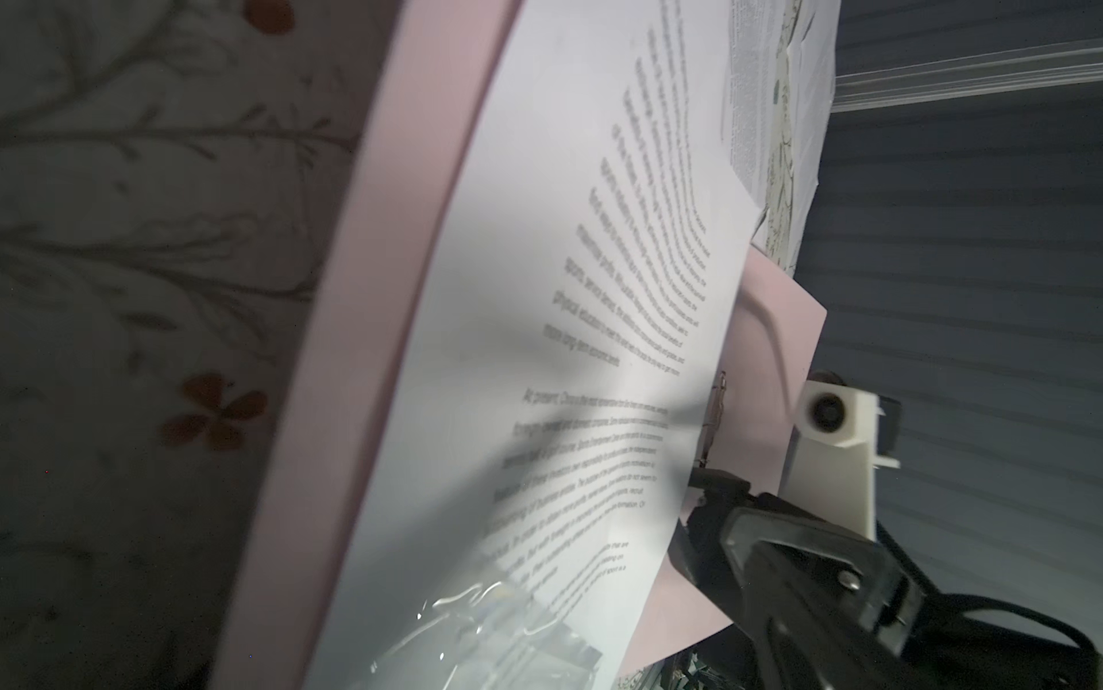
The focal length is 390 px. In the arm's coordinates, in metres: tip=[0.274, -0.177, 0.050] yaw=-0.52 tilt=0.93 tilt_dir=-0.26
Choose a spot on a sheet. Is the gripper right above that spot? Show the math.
Sheet: pixel (599, 168)
Going straight down, the gripper lands at: (444, 503)
Gap right in the picture ≈ 0.013 m
Gap up in the picture ≈ 0.087 m
Picture right, in the arm's axes = (cos(yaw), sin(yaw)) = (cos(-0.52), sin(-0.52)) = (0.868, -0.497)
Picture up, in the arm's axes = (-sin(yaw), cos(yaw)) = (0.497, 0.868)
Move = gap right * picture right + gap up * picture up = 0.013 * (0.868, -0.497) + 0.087 * (0.497, 0.868) = (0.055, 0.069) m
Goal = tip + move = (0.274, -0.177) + (0.055, 0.069) = (0.329, -0.108) m
Distance to move = sqrt(0.055^2 + 0.069^2) = 0.088 m
Lined up (within 0.02 m)? 0.088 >= 0.02, so no
